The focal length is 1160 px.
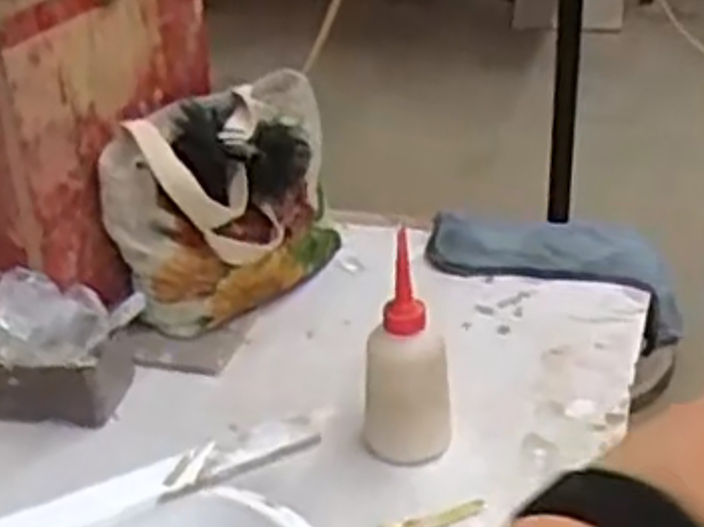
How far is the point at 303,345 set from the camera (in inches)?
39.03

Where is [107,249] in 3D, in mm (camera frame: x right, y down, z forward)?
(-198, -11, 933)

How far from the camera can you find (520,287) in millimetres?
1017

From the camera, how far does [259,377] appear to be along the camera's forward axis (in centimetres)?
95.2

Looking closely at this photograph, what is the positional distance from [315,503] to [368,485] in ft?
0.16

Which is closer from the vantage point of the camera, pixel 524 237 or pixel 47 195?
pixel 47 195

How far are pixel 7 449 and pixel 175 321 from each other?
0.575 feet

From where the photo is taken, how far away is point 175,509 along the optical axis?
2.211ft

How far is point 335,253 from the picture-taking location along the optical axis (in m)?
1.09

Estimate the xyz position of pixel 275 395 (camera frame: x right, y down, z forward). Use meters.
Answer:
(-0.062, 0.107, 0.933)

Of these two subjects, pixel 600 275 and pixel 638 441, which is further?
pixel 600 275

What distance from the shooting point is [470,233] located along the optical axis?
1093 millimetres

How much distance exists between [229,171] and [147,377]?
0.18 metres

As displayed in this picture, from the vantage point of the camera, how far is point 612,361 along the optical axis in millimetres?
922

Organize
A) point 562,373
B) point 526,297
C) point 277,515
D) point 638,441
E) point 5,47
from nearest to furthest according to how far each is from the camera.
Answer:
point 638,441 → point 277,515 → point 5,47 → point 562,373 → point 526,297

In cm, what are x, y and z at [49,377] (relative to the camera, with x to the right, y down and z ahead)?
(-22.5, 8.5, 85.7)

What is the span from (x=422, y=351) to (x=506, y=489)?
4.53 inches

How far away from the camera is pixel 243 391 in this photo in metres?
0.93

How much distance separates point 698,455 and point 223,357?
2.284 ft

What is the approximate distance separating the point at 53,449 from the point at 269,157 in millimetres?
294

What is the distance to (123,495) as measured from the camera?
67.5 centimetres

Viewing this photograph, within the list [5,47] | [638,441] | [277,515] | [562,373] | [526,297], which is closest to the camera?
[638,441]

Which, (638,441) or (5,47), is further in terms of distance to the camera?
(5,47)
